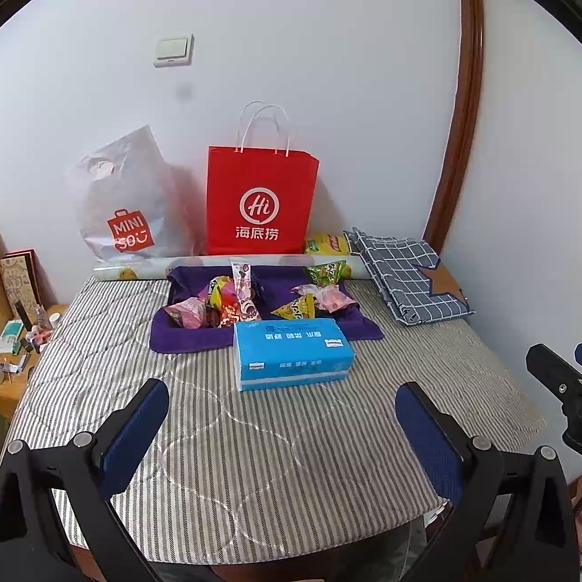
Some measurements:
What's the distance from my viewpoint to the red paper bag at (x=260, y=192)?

0.547 m

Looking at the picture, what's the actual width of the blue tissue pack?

0.093 m

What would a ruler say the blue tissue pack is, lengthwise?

0.159 m

